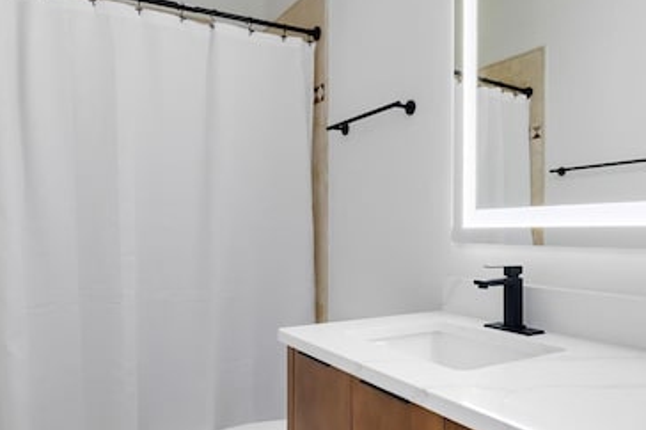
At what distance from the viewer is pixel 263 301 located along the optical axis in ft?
7.17

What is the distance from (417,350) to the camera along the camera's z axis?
49.1 inches

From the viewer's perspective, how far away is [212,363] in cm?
209

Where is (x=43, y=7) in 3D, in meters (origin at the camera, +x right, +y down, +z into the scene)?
(-0.89, -0.67, 1.91)

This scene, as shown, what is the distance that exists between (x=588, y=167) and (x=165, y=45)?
1.57m

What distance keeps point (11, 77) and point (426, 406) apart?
5.62 feet

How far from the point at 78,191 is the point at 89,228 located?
130 millimetres

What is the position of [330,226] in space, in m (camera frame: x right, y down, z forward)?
(0.04, 0.05, 2.15)

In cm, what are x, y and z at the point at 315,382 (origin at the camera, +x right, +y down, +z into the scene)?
(-1, 34, 110)

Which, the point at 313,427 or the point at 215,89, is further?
the point at 215,89

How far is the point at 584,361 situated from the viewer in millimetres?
870

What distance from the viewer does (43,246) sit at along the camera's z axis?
6.25 feet

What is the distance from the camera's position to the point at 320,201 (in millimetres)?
2242

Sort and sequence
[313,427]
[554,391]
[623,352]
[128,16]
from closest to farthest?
[554,391], [623,352], [313,427], [128,16]

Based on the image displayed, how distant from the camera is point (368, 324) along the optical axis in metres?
1.30

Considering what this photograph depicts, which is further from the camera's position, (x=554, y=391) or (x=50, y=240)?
(x=50, y=240)

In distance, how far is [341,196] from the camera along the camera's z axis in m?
2.07

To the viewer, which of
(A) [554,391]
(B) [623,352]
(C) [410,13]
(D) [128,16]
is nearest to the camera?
(A) [554,391]

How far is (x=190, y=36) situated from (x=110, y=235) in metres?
0.78

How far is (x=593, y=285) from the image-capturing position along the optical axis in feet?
3.52

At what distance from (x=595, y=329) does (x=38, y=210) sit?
1.71m

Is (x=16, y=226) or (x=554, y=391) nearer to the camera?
(x=554, y=391)

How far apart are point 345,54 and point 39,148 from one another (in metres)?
1.06
